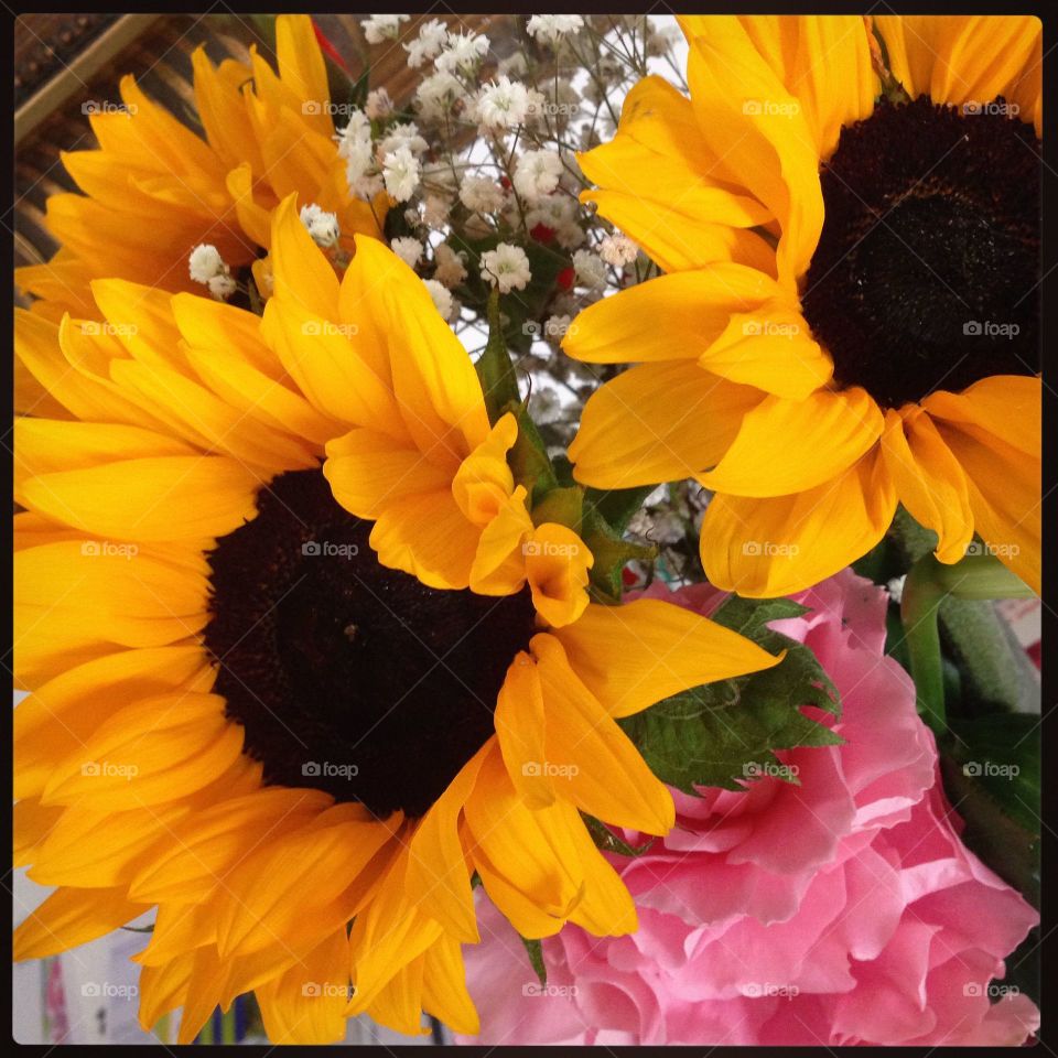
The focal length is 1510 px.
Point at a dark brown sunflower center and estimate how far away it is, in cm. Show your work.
Location: (351, 656)
Opposite edges: (231, 533), (460, 765)
Apparent span = sqrt((460 - 231)**2 + (765 - 533)**2) = 326 px
Actual span ~ 5.7 cm
Depth = focal length * actual span / apparent span = 1510 * 5.7 / 326 = 26.4 cm
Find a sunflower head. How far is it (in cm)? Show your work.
Location: (828, 289)
Opposite edges: (797, 589), (854, 20)
Apparent span = sqrt((854 - 797)**2 + (589 - 20)**2) = 572 px
Actual span ~ 9.2 cm
Depth = focal length * actual span / apparent span = 1510 * 9.2 / 572 = 24.3 cm
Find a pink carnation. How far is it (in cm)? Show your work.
Location: (790, 897)
Opposite edges: (464, 1038), (949, 809)
Apparent span = sqrt((949 - 464)**2 + (1038 - 809)**2) = 536 px
Actual span ~ 9.3 cm
Depth = focal length * actual span / apparent span = 1510 * 9.3 / 536 = 26.2 cm
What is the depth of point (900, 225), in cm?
25.5
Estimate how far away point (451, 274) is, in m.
0.268
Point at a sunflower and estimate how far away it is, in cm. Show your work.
Location: (312, 652)
Opposite edges: (186, 295), (457, 1029)
Apparent span = sqrt((457 - 186)**2 + (1029 - 295)**2) = 782 px
Actual span ~ 13.2 cm
Depth = focal length * actual span / apparent span = 1510 * 13.2 / 782 = 25.5 cm
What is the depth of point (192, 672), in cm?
27.6
